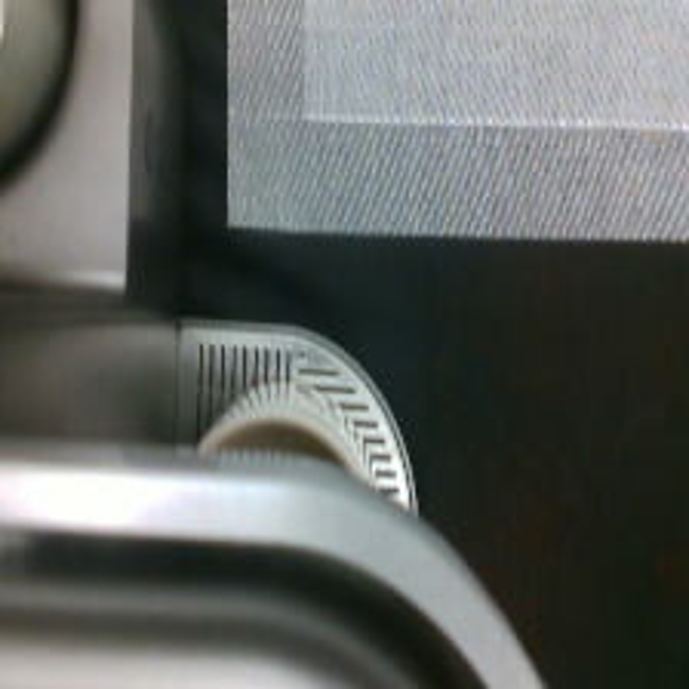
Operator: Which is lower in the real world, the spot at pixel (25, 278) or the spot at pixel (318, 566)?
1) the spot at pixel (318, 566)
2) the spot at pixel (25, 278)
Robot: 2) the spot at pixel (25, 278)
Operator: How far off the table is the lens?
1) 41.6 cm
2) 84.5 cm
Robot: 1) 41.6 cm
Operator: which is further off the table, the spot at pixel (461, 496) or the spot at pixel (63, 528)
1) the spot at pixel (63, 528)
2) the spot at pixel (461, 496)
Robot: 1) the spot at pixel (63, 528)
